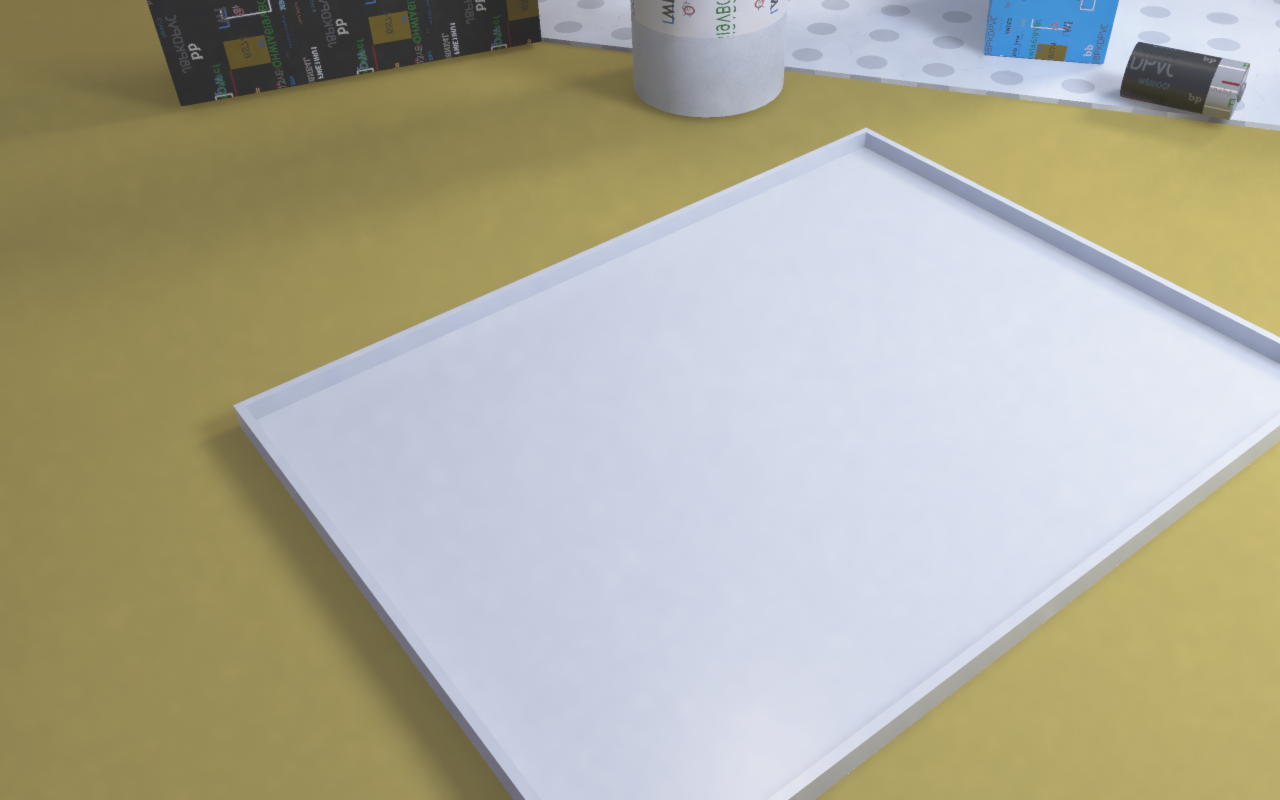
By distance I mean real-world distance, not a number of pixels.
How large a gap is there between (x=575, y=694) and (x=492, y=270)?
0.693 feet

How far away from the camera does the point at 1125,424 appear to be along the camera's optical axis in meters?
0.38

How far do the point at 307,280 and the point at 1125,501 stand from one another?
1.044ft

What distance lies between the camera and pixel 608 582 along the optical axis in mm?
341

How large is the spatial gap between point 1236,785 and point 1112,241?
9.73 inches

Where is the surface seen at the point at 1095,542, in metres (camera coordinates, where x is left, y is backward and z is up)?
(-0.137, -0.346, -0.043)

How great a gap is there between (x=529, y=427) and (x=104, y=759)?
0.529ft

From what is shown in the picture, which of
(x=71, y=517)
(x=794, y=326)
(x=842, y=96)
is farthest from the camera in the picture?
(x=842, y=96)

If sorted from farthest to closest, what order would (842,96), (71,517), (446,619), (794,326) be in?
1. (842,96)
2. (794,326)
3. (71,517)
4. (446,619)

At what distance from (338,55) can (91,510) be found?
30.8 centimetres

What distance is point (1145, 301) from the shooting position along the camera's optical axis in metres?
0.43

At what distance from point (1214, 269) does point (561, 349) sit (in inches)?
10.20

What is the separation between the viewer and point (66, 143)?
56.6 centimetres

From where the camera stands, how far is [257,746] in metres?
0.31

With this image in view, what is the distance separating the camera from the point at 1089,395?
39.6cm

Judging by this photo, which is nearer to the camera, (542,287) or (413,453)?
(413,453)

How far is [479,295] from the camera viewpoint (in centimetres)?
45.8

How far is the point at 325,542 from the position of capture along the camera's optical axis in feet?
1.18

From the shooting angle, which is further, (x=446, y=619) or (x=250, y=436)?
(x=250, y=436)

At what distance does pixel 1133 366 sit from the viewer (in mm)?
406

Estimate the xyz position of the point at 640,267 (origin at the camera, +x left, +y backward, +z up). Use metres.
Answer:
(0.000, -0.463, 0.053)

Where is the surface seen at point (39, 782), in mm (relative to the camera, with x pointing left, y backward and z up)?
(157, -301, -100)

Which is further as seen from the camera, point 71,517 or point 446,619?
point 71,517
